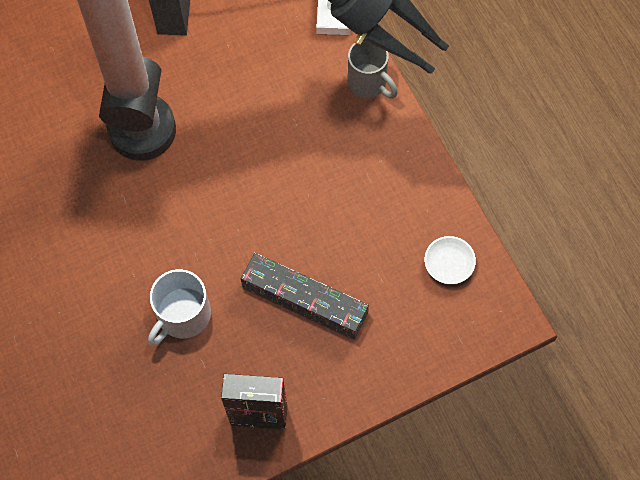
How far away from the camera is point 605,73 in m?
2.88

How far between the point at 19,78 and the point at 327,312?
683 millimetres

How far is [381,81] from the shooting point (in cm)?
203.7

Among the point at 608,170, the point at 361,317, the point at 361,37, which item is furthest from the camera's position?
the point at 608,170

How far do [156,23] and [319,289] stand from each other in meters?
0.56

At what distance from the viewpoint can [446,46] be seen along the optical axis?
1733mm

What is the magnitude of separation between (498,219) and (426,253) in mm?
835

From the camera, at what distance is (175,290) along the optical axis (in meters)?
1.95

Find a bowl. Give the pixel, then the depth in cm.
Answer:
(450, 260), 196.1 cm

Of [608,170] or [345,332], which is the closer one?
[345,332]

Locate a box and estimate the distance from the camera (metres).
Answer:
[304, 295], 1.903 metres

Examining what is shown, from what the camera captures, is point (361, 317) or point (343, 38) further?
point (343, 38)

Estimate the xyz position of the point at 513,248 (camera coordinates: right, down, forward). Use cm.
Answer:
(43.0, 1.9, 272.5)

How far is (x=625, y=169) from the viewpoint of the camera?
2792mm

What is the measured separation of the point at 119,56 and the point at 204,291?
0.37 meters

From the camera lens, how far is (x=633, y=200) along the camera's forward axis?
2.76 meters

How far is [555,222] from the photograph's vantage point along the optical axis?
274.7 centimetres

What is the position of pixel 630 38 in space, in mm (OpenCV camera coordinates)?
(738, -479, 2915)

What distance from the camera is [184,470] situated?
1848 millimetres
